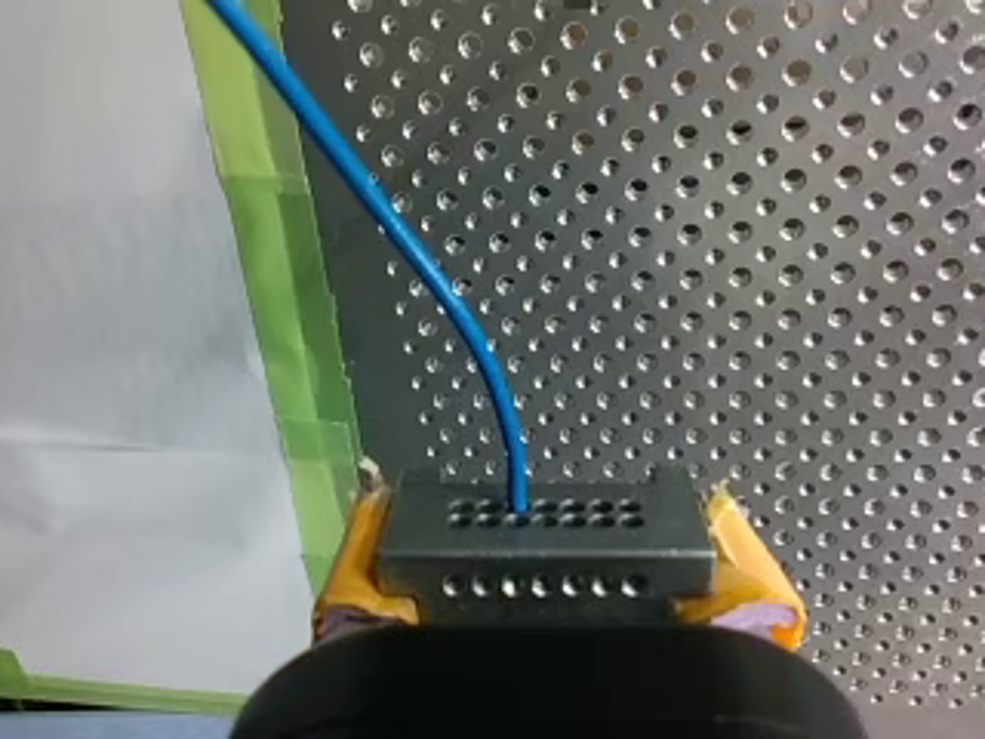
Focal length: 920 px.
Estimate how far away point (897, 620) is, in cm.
46.9
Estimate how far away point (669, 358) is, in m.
0.41
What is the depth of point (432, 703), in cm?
8.2
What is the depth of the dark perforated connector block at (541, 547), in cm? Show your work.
Real span ≈ 4.3 cm
Endpoints: (379, 549), (709, 545)
Apparent span = sqrt((709 - 379)^2 + (549 - 545)^2) = 330 px
Distance = focal length * real span / apparent span = 920 * 4.3 / 330 = 12.0 cm
